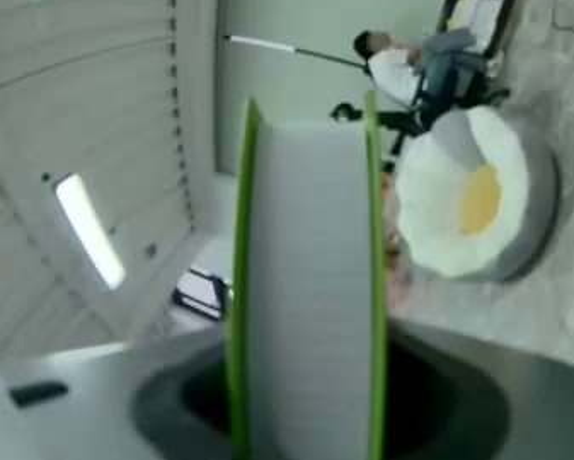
In this image, the depth of the spot at 99,174 is roughly 1.88 m.
Seen from the camera, the spot at 152,220 lies at a depth of 2.79 m.
In this image, the depth of the spot at 390,17 is roughly 1.49 m.
The spot at 155,80 is farther from the camera than the spot at 520,46 by 1.08 m.
